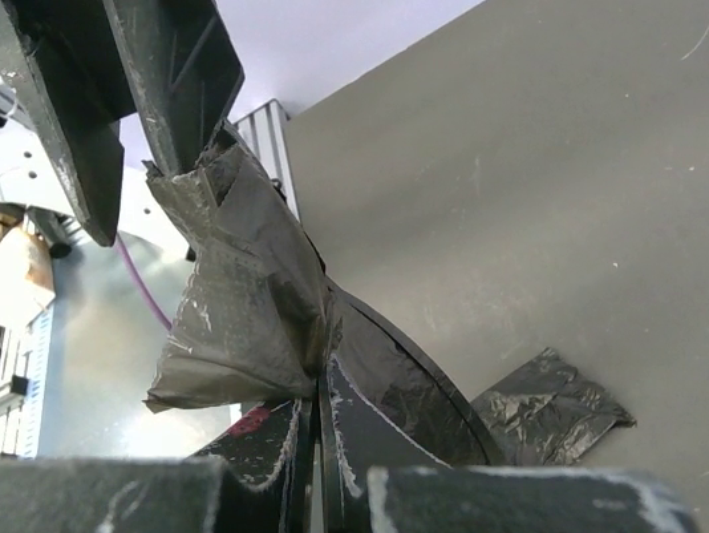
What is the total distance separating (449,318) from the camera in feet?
1.659

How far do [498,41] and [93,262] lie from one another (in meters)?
0.680

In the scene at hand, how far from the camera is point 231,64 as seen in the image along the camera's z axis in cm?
20.2

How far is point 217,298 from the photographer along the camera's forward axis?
0.115 meters

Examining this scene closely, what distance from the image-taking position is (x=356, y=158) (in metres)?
0.659

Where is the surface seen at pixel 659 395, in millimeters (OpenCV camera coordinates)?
(231, 98, 398)

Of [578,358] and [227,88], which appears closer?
[227,88]

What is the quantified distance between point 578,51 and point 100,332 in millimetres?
716

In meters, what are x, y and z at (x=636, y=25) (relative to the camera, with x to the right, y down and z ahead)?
(0.289, -0.247, 0.553)

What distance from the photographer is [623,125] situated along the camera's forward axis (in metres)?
0.511

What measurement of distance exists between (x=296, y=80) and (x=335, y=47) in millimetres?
76

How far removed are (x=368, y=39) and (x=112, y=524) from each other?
2.548 ft

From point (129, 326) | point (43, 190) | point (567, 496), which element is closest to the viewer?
point (567, 496)

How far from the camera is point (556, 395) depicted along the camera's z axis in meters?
0.430

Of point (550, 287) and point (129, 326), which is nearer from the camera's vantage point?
point (550, 287)

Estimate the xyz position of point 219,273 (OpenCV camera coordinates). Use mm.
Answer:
(-31, 2, 120)

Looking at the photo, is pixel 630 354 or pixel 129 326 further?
pixel 129 326

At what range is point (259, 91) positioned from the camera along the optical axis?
780 millimetres

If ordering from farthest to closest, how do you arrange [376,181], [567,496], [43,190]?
[376,181], [43,190], [567,496]

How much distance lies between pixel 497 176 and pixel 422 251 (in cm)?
10.9

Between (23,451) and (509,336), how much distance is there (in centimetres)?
67.9

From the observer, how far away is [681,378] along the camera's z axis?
397mm

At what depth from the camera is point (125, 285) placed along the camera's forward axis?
764 millimetres
